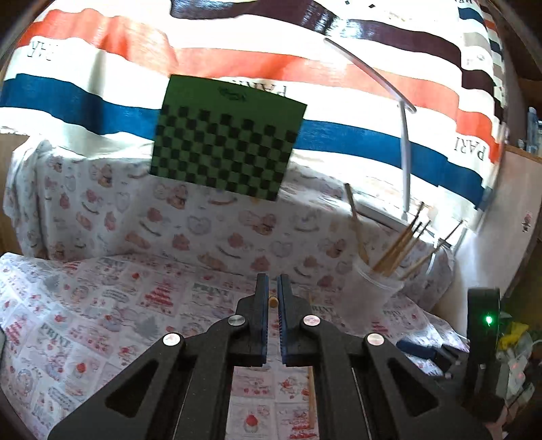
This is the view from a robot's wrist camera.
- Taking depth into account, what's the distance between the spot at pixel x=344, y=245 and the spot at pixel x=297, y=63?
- approx. 36.3 centimeters
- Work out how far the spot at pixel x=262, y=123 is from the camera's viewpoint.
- approx. 22.1 centimeters
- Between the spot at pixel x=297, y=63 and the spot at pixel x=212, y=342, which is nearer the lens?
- the spot at pixel x=212, y=342
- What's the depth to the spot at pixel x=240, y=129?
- approx. 22.2 centimeters
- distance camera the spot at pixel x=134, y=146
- approx. 27.7 centimeters
